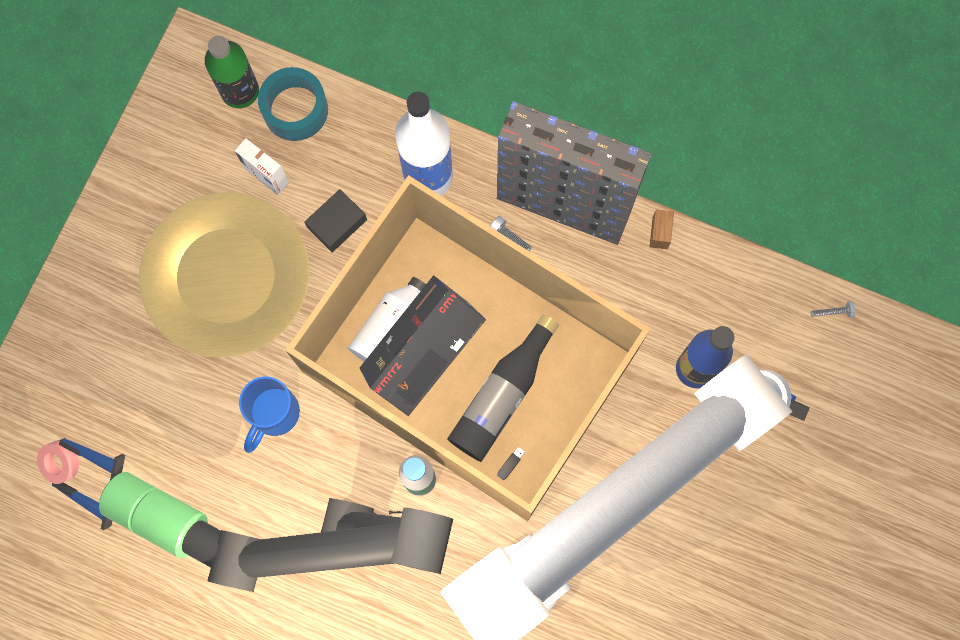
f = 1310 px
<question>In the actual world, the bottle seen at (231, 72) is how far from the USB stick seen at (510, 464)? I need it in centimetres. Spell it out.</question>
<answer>Seventy-one centimetres.</answer>
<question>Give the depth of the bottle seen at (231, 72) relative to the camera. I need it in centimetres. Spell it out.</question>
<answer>One hundred ninety-two centimetres.</answer>
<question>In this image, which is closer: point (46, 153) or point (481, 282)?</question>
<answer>Point (481, 282).</answer>
